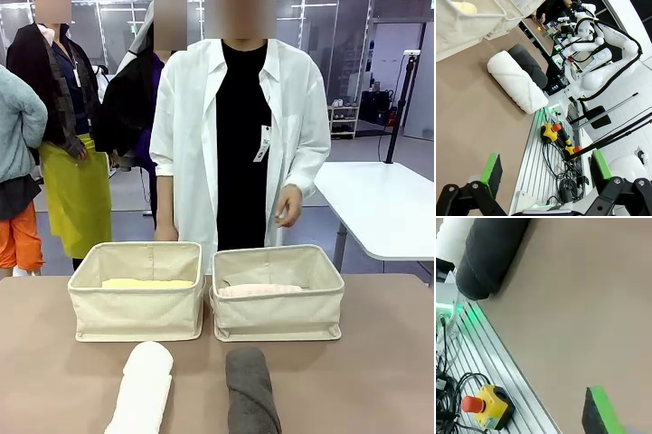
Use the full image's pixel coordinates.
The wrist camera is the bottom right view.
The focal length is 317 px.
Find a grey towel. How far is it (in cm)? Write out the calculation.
Position in the image: (494, 238)
Opposite edges: (470, 229), (517, 251)
Size in the image = √((517 - 470)² + (251 - 229)²) = 52 px
Real size ≈ 8.7 cm
Depth = focal length × real size / size in the image = 317 × 8.7 / 52 = 53.0 cm
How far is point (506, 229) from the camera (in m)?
0.488
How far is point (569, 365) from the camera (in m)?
0.367
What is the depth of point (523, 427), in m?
0.630
